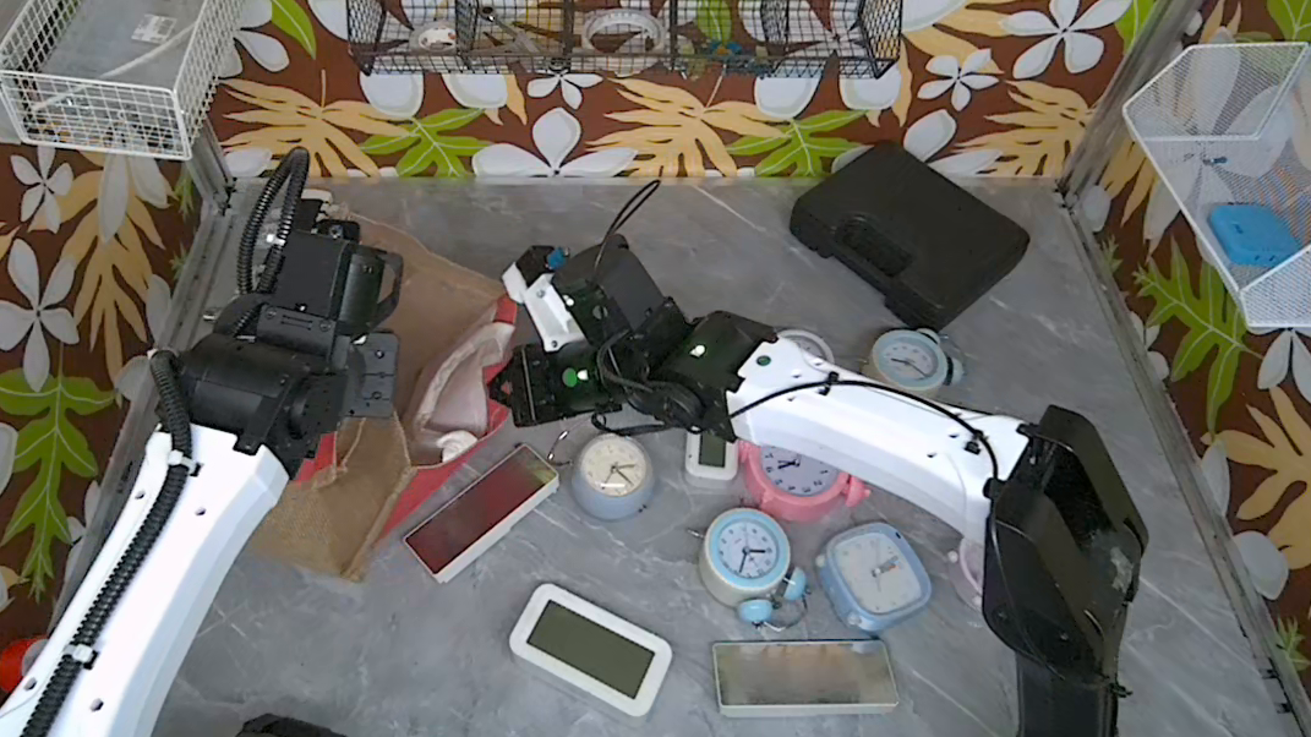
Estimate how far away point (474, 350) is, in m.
0.856
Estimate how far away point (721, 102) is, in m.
1.168
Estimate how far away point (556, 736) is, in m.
0.800
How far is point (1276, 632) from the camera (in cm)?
90.1
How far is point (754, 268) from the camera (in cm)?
114.7
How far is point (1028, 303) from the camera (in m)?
1.109
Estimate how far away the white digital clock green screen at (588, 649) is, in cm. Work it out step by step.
Opposite edges: (517, 611), (659, 687)
Physical span ~ 14.2 cm
Span in pixels = sqrt((659 - 517)**2 + (687 - 611)**2) = 161 px
Focal length ~ 900 px
Distance = focal length * physical span / span in pixels = 900 * 14.2 / 161 = 79.4 cm
